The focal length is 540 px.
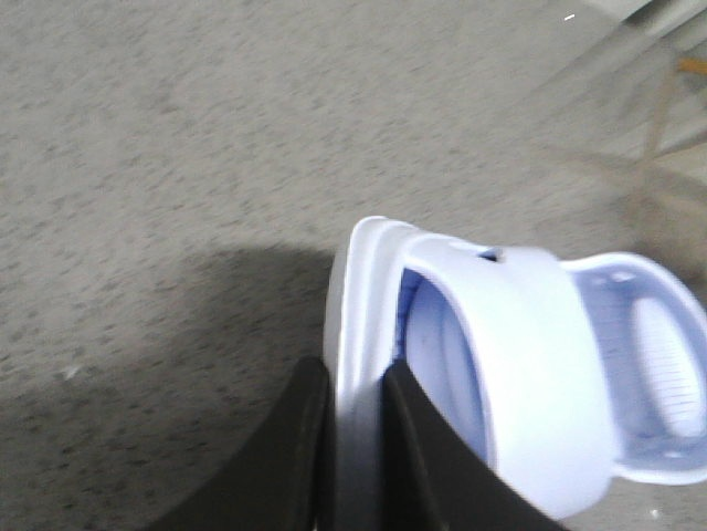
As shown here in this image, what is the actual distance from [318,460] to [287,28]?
280mm

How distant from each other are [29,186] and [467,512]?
0.613ft

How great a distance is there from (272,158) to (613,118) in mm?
465

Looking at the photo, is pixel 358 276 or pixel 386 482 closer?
pixel 386 482

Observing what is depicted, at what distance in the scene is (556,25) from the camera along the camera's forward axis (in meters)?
0.61

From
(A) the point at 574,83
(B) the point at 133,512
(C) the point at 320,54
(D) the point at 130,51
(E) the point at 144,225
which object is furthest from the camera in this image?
(A) the point at 574,83

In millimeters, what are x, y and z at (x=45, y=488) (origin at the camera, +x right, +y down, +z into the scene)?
(-88, 70, 157)

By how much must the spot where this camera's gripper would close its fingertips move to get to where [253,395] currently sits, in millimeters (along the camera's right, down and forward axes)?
(-38, 25, 91)

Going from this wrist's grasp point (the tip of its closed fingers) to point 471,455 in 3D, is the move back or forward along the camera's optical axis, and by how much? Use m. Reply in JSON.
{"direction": "back", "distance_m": 0.037}

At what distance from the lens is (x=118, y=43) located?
24.1 cm

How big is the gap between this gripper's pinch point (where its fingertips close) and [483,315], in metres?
0.04

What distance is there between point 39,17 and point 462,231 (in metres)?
0.24

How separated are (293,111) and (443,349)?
0.18m

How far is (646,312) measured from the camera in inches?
8.70

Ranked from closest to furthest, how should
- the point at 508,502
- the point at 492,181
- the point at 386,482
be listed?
the point at 508,502 → the point at 386,482 → the point at 492,181

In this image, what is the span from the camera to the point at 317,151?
0.946 feet

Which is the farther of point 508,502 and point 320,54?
point 320,54

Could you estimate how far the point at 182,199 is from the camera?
227 mm

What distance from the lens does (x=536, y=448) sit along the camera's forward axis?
13.8 cm

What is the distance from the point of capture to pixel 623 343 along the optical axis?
220mm

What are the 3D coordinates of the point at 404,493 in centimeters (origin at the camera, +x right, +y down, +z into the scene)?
(0.7, 3.7, 8.0)

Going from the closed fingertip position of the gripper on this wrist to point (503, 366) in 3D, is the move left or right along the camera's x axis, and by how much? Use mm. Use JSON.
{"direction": "right", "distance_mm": 38}

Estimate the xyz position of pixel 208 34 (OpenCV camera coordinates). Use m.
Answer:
(-0.073, -0.105, 0.276)

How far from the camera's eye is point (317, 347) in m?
0.23

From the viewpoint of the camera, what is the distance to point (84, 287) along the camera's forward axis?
0.19m

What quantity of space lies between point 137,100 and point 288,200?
0.256 ft

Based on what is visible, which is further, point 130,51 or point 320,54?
point 320,54
